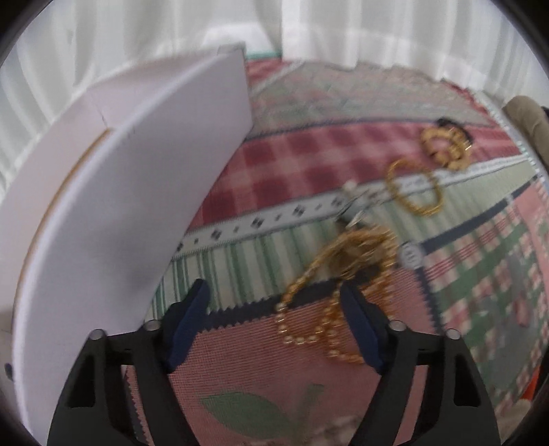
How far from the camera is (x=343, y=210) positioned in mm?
162

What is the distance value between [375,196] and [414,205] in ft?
0.131

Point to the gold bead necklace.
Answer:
(343, 274)

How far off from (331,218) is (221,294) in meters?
0.099

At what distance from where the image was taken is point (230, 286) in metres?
0.140

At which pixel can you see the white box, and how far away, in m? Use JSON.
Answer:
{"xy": [137, 206], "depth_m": 0.105}

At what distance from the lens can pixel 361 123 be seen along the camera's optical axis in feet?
0.721

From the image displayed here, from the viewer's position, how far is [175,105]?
10.5 centimetres

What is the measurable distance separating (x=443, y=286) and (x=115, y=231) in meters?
0.230

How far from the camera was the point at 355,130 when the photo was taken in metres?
0.213

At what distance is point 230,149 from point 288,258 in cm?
11.9

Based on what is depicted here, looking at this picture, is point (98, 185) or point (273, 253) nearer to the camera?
point (98, 185)

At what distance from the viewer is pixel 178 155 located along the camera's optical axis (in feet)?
0.414

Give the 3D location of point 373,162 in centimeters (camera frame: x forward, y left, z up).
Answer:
(18.7, -10.0, 6.4)

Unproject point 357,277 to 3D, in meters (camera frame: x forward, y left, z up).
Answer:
(0.135, -0.058, -0.035)

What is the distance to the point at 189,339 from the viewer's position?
7.8 centimetres

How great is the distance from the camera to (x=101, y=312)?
8.7 cm

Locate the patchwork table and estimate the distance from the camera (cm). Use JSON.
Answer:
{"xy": [292, 165], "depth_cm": 18.9}

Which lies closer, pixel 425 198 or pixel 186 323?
pixel 186 323

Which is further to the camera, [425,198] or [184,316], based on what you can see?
[425,198]
